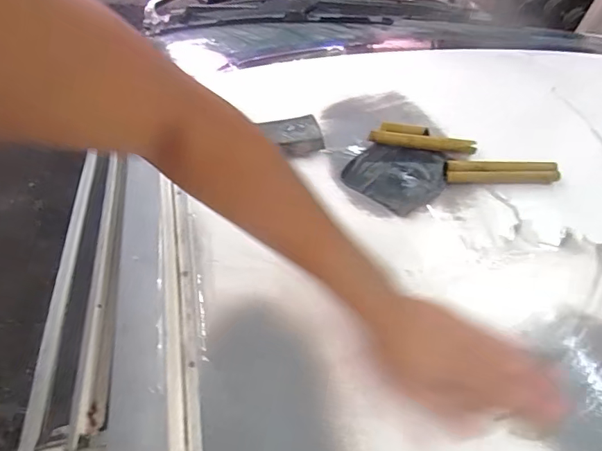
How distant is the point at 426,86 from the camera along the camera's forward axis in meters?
0.882

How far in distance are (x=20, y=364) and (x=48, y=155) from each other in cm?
89.2

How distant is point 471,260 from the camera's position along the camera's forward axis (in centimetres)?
51.0

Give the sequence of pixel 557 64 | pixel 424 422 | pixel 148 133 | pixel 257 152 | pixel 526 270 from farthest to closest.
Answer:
pixel 557 64 > pixel 526 270 > pixel 424 422 > pixel 257 152 > pixel 148 133

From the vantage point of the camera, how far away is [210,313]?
48.4 centimetres

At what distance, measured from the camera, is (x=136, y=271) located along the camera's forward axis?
0.520m

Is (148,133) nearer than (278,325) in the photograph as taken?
Yes

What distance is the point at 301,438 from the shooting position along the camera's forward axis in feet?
1.320

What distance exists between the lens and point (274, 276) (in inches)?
19.49

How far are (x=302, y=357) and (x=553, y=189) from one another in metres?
0.379

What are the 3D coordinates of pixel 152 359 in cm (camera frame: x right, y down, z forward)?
(-14.6, 13.2, 45.4)

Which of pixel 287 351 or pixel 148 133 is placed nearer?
pixel 148 133

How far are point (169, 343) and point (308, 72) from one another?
57.3cm

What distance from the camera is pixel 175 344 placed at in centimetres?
46.5

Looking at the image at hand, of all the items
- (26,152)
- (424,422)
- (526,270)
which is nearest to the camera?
(424,422)

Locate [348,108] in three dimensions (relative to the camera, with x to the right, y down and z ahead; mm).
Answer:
(71, -176, 706)

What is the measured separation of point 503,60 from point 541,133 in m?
0.195

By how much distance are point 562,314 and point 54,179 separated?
84.44 inches

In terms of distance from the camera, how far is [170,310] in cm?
48.0

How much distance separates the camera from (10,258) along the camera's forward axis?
2.012 metres

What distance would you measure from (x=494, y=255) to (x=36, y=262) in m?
2.049

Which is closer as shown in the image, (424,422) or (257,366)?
(424,422)

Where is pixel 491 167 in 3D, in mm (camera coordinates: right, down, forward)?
(236, -72, 586)
